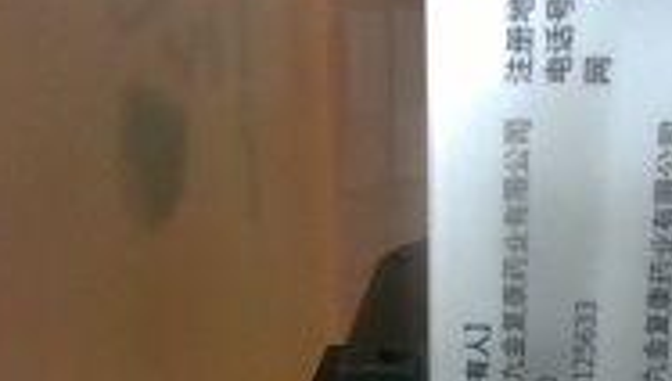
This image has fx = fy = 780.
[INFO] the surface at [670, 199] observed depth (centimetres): 6.1
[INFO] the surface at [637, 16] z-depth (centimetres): 5.9
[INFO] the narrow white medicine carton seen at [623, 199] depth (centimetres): 6.2
